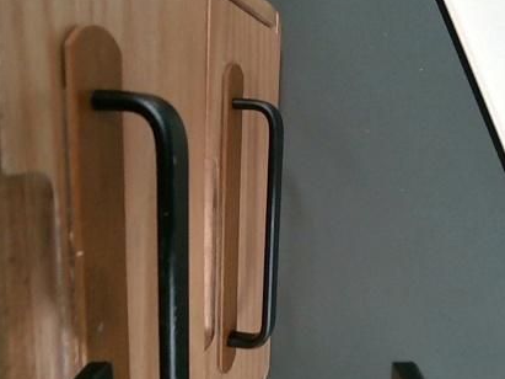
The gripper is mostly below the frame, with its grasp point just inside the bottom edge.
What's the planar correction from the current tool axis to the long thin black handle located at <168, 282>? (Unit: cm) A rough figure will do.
3 cm to the left; 3 cm up.
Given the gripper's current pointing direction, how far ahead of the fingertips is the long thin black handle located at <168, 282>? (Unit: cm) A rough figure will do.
~1 cm.
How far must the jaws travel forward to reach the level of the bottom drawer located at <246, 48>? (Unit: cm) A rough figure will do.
~19 cm.
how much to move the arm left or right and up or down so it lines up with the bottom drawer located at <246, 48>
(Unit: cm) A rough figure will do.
1 cm to the left; 14 cm up.
